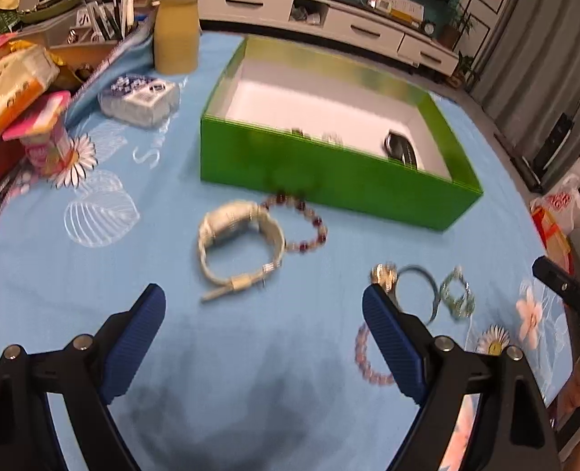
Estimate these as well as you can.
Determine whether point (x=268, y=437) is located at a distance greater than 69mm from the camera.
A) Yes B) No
A)
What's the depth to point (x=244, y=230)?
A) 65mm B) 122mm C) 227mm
C)
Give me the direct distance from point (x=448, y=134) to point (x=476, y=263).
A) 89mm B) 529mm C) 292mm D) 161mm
D)
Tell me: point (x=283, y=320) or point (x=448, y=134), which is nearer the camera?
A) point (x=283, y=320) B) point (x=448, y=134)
A)
